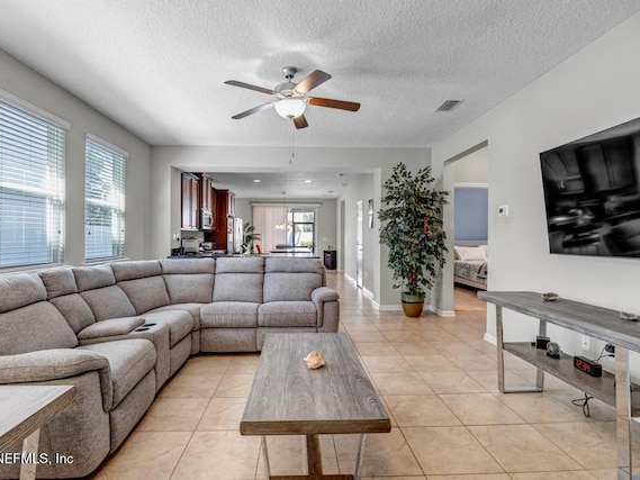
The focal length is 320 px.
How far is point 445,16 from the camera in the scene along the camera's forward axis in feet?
7.07

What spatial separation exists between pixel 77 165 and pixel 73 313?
1.73 m

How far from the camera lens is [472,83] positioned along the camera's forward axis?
123 inches

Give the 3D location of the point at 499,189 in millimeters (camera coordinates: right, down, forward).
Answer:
(1938, -547, 3558)

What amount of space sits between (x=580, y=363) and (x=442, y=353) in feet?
4.66

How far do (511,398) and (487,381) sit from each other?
0.29 metres

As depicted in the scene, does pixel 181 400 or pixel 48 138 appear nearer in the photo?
pixel 181 400

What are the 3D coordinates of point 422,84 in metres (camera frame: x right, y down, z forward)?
(0.98, -1.49, 3.13)

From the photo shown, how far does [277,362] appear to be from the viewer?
195 centimetres

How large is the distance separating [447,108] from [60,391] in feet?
13.4

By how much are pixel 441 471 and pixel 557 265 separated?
2011 millimetres

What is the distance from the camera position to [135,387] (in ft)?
6.59

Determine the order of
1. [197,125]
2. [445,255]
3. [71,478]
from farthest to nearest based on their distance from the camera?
[445,255] → [197,125] → [71,478]

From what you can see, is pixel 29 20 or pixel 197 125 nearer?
pixel 29 20

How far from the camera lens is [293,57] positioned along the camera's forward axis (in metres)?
2.61

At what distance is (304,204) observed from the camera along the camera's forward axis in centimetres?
1164

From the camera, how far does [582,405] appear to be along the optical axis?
245cm

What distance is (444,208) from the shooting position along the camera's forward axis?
505 centimetres

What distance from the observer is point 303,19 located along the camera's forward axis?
215 centimetres

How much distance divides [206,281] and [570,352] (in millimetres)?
3632

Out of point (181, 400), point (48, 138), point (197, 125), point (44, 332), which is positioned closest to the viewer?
point (44, 332)

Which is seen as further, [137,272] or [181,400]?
[137,272]

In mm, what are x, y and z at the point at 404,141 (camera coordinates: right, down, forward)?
(1275, -1507, 4949)
